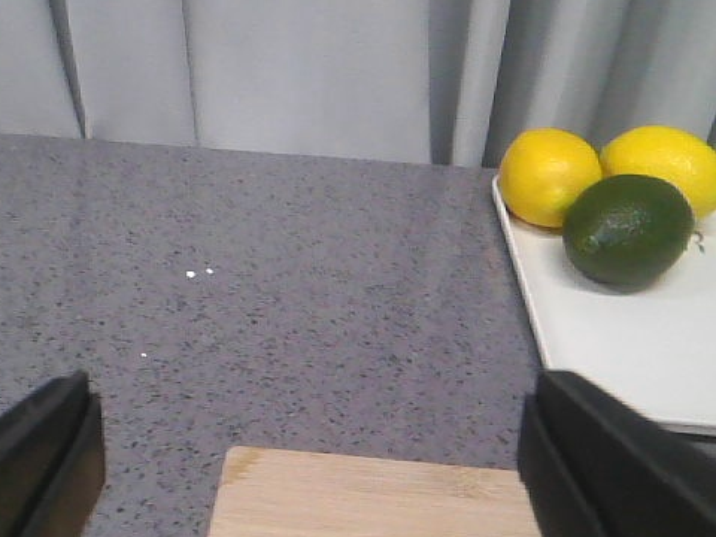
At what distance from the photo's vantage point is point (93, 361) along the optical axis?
0.364 meters

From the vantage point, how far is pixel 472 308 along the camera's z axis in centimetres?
43.5

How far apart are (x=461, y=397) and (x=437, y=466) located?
0.066m

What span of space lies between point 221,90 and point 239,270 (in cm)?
18.4

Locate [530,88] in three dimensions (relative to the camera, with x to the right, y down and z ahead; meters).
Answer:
(0.139, -0.146, 0.601)

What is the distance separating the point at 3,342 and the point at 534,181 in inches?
13.26

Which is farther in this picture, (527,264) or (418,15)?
(418,15)

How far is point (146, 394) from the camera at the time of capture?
34.9cm

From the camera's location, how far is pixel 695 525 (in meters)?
0.074

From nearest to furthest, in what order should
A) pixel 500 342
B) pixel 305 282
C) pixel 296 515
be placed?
1. pixel 296 515
2. pixel 500 342
3. pixel 305 282

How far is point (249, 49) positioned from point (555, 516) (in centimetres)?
49.6

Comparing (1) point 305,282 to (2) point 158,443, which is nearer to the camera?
(2) point 158,443

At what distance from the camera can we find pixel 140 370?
36.3 cm

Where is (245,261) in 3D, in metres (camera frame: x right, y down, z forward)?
(-0.071, -0.004, 0.454)

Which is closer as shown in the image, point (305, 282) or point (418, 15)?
point (305, 282)

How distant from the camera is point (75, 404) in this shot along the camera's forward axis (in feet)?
0.323

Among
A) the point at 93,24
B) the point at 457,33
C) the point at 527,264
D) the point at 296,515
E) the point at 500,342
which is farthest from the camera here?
the point at 457,33

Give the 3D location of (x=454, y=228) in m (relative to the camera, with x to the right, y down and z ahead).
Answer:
(0.067, -0.028, 0.512)

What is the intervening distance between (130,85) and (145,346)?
0.257m

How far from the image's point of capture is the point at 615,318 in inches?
17.21

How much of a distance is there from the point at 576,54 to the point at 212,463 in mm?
429

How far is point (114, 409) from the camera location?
1.111 feet

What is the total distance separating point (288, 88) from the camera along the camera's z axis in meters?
0.562
